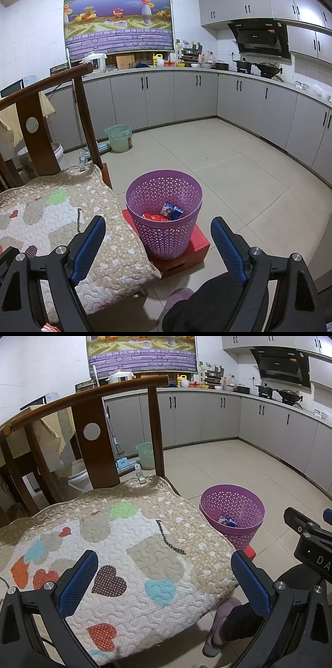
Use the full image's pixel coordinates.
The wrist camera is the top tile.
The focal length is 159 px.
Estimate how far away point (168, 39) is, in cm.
176.2
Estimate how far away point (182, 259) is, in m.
0.532
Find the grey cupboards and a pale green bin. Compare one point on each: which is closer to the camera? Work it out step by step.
Grey cupboards: pixel (186, 98), depth ~ 188.6 cm
Pale green bin: pixel (119, 138), depth ~ 139.8 cm
Comparison: 139.8 < 188.6
Closer: pale green bin
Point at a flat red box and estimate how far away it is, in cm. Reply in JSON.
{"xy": [196, 248], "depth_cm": 53.7}
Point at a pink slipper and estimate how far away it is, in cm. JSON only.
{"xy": [176, 297], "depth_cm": 46.4}
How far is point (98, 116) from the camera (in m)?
1.554
